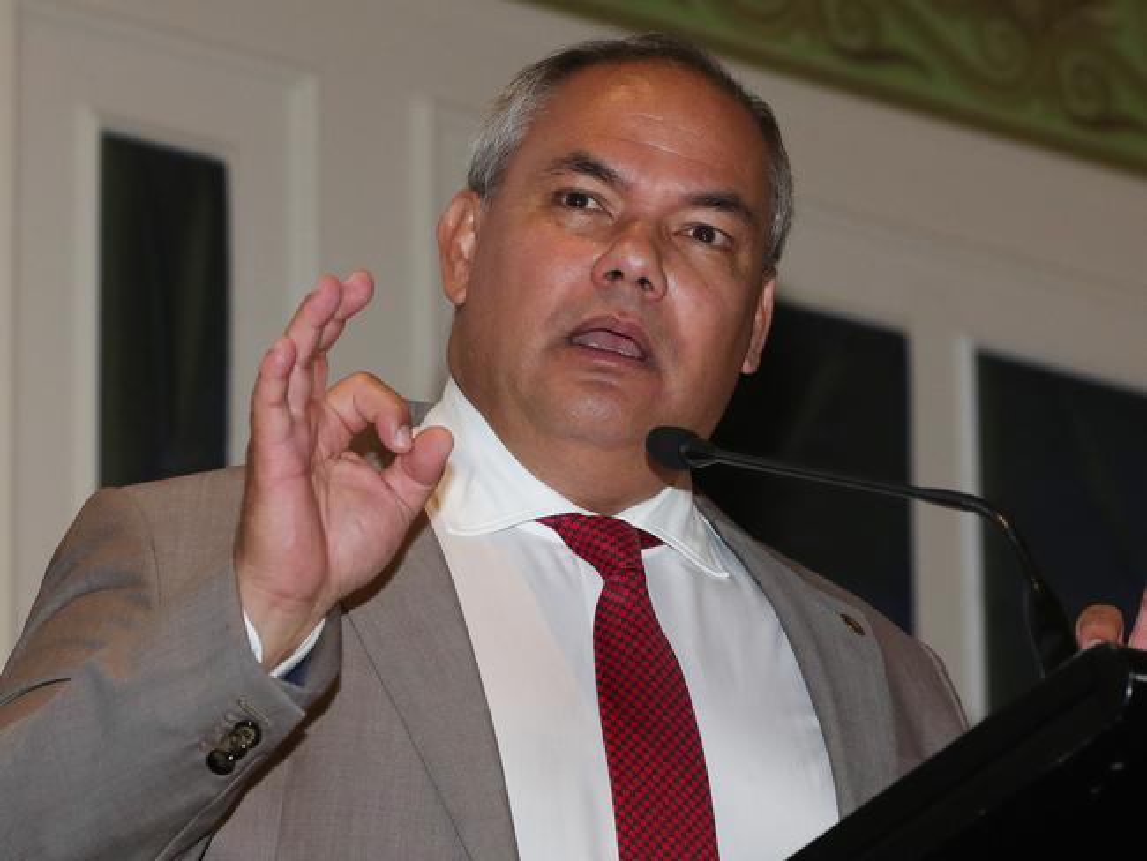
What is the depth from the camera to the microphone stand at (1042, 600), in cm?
388.5
